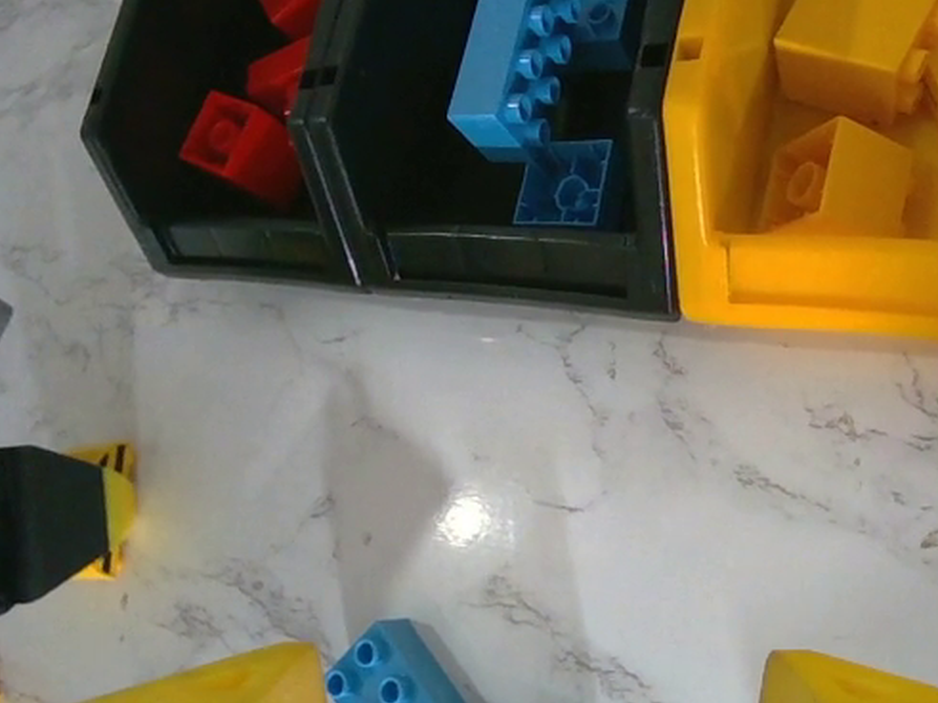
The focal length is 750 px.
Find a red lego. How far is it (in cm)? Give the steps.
Pixel: (239, 142)
Edges: (233, 182), (268, 112)
Size in pixels = √((268 − 233)² + (182 − 112)²) = 78 px
Actual size ≈ 3.3 cm
Distance from the camera = focal length × actual size / size in pixels = 750 × 3.3 / 78 = 31.7 cm
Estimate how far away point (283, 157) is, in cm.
32.3
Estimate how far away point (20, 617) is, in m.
0.367
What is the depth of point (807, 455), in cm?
23.5
